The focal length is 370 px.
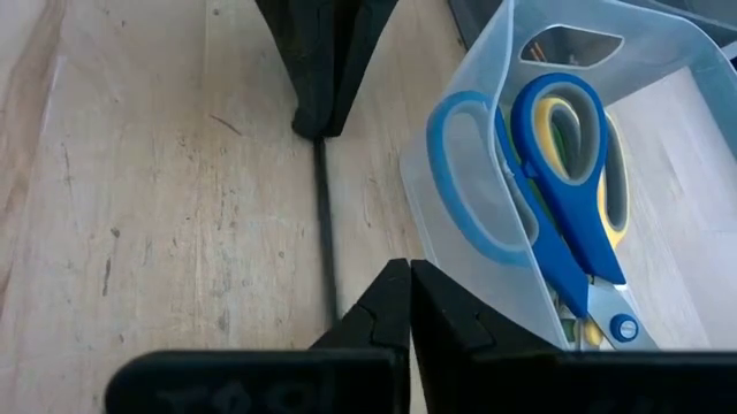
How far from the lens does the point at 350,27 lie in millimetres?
125

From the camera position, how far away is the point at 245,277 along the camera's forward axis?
0.125 m

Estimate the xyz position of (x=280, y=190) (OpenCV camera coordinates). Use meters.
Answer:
(-0.035, -0.007, 0.142)

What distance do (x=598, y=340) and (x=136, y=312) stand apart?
16.7 centimetres

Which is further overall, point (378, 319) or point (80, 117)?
point (80, 117)

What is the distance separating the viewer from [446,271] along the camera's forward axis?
0.154 metres

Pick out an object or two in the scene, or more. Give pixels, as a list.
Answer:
- clear bin (484,247)

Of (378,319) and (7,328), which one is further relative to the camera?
(7,328)

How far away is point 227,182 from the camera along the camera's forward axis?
135 millimetres

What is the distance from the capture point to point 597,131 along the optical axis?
0.152 meters

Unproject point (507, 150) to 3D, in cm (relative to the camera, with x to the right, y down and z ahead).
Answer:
(5.4, -2.3, 14.6)

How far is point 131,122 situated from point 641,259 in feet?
0.895

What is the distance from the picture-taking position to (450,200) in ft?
0.467

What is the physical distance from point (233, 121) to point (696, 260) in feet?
0.986

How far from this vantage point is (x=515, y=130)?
0.150 meters

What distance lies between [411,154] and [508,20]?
0.070 m

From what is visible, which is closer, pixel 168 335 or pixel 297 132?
pixel 168 335

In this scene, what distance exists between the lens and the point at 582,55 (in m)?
0.164
